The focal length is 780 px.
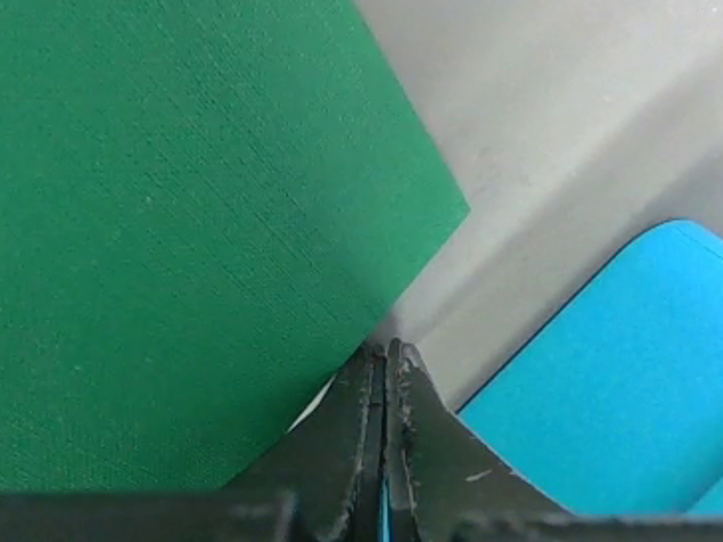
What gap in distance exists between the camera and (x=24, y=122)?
81 millimetres

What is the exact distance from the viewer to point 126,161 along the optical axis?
0.297 ft

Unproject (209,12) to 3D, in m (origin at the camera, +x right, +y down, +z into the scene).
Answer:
(-0.018, -0.031, 0.092)

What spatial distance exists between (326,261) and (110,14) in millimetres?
47

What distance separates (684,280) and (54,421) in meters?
0.128

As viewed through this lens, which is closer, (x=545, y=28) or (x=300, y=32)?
(x=300, y=32)

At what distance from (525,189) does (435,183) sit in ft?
0.088

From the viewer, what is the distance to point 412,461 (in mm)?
88

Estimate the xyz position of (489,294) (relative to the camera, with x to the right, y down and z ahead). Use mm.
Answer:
(26, 5, 160)

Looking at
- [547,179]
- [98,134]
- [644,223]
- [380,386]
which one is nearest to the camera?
[98,134]

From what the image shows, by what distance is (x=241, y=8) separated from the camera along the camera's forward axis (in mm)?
94

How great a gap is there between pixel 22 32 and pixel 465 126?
0.071 meters

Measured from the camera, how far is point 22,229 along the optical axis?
0.287 feet

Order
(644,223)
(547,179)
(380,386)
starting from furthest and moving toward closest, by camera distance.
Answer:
(644,223) → (547,179) → (380,386)

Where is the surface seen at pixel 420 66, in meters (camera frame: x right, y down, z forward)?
(0.009, -0.031, 0.118)

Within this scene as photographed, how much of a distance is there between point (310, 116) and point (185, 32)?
0.021 m

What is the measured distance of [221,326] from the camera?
0.112 m

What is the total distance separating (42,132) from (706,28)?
123mm

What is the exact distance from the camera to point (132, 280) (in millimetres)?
99

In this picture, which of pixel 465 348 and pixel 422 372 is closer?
pixel 422 372

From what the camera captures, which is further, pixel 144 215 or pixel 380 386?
pixel 380 386

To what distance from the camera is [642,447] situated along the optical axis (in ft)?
0.505

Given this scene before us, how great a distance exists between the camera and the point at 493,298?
161 millimetres
